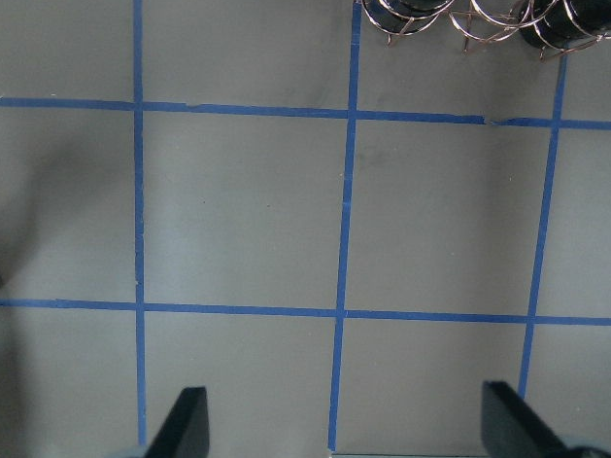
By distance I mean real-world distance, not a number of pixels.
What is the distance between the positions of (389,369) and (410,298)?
9.6cm

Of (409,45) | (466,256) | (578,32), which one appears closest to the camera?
(578,32)

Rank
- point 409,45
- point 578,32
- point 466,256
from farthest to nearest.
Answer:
1. point 466,256
2. point 409,45
3. point 578,32

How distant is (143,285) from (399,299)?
312 millimetres

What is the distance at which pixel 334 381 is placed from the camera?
1.862ft

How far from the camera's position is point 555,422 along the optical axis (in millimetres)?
577

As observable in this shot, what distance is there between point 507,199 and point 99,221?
1.588 feet

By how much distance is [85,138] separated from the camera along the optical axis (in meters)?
0.52

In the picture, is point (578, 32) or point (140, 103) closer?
point (578, 32)

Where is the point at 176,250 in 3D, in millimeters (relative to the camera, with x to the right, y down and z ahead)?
(-154, 26, 539)

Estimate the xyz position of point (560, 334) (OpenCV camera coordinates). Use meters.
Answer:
(0.319, 0.133, 0.557)

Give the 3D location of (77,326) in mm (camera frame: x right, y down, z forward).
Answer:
(-280, 119, 555)

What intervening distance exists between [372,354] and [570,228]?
0.28 m

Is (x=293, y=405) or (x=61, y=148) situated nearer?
(x=61, y=148)

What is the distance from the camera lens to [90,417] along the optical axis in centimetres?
57.5

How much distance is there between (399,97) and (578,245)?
0.925 feet

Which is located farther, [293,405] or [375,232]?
[293,405]

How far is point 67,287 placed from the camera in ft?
1.79

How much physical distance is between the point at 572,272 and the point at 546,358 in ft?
0.37

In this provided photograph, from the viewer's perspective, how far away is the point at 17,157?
52.1 cm

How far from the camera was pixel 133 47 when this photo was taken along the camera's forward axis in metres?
0.50

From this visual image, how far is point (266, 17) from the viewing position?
1.626 feet

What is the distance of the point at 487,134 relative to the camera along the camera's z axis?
20.33 inches
